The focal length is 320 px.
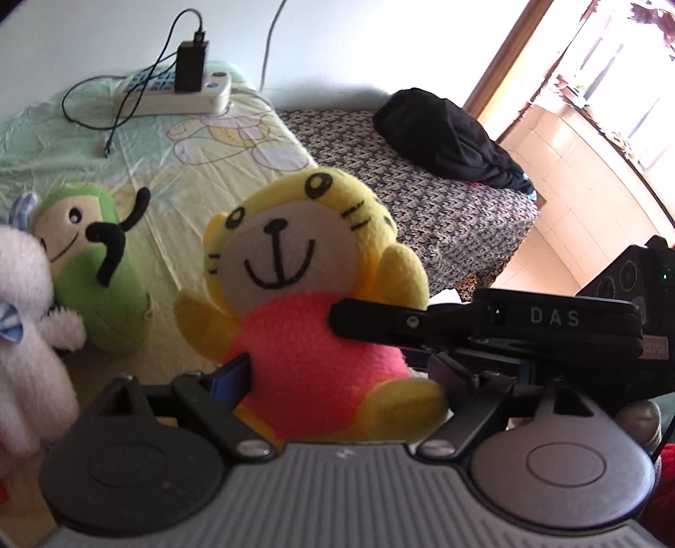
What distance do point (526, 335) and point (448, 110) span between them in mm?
659

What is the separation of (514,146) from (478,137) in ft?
5.855

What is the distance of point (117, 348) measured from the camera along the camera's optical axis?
15.2 centimetres

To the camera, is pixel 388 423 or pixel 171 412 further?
pixel 388 423

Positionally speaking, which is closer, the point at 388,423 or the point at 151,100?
the point at 388,423

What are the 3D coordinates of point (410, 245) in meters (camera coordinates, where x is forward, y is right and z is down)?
(0.520, 0.104, -0.058)

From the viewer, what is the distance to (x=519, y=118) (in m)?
1.147

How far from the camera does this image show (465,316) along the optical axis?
0.107 metres

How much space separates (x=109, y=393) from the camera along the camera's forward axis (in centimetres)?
7.0

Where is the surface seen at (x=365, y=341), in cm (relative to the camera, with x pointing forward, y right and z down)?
(11.9, 0.7, 2.3)

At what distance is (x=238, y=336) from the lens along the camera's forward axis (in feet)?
0.448

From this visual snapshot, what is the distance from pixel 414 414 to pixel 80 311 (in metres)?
0.181

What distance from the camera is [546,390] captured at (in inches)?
3.14

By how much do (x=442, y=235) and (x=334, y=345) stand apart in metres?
0.492

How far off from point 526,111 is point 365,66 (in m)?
0.919

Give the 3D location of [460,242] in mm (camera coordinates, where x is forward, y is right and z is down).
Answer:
(606, 227, -78)

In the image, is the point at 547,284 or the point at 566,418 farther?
the point at 547,284

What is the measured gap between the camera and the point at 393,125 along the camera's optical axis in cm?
66.9

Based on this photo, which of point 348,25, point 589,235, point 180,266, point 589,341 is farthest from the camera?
point 589,235

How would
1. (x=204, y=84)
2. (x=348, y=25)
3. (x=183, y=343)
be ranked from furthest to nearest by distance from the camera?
(x=348, y=25)
(x=204, y=84)
(x=183, y=343)

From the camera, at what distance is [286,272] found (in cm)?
13.2

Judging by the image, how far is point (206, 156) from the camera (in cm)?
29.8

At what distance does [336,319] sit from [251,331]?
4.0cm
